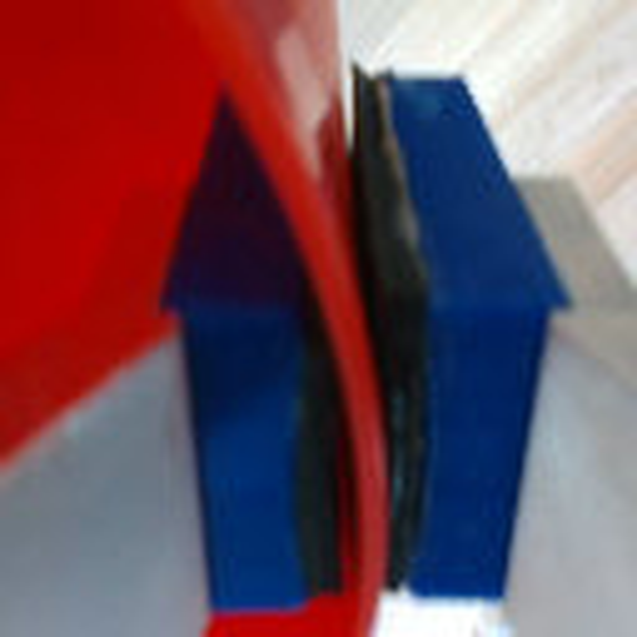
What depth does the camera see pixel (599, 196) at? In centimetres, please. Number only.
35.9
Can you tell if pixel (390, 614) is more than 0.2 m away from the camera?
yep
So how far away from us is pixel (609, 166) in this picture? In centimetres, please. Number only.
35.3
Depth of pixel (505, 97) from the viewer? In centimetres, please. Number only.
32.9
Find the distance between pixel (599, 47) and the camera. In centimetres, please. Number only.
32.8
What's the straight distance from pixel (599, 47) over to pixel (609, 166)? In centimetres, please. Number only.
5.3
